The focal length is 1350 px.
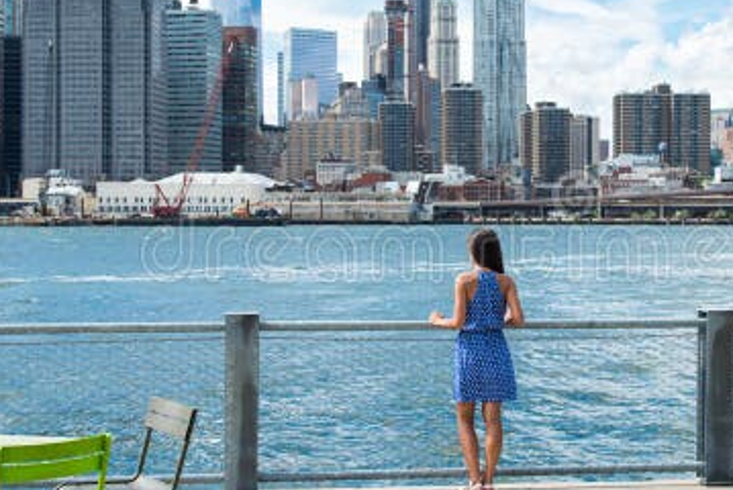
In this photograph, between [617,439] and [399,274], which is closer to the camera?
[617,439]

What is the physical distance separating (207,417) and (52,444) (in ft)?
46.3

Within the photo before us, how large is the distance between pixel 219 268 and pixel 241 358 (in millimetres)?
72065

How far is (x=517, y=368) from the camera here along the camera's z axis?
25145 mm

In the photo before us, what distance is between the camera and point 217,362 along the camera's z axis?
25.7 meters

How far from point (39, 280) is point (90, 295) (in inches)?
414

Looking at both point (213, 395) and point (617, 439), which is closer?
point (617, 439)

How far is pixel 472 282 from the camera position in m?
8.02

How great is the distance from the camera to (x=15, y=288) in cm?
5888

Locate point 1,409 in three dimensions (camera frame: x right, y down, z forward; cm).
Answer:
(-587, 265, 2221)

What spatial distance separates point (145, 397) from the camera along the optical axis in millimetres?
21795

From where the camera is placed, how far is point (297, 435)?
18.0 m

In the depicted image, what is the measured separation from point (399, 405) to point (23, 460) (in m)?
16.0

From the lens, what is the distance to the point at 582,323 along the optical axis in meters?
8.46

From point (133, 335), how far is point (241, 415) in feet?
5.12

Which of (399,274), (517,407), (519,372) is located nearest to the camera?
(517,407)

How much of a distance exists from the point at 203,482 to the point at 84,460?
285cm

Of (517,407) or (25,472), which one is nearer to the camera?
(25,472)

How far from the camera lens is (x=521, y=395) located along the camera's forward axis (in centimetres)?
2157

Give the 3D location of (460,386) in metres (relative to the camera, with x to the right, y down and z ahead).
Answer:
(0.57, 0.86, 8.12)

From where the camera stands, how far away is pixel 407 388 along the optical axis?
23024 millimetres

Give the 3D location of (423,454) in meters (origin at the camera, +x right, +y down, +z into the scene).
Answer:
(0.72, 2.61, 16.87)

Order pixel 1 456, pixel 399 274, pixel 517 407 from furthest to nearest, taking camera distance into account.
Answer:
1. pixel 399 274
2. pixel 517 407
3. pixel 1 456
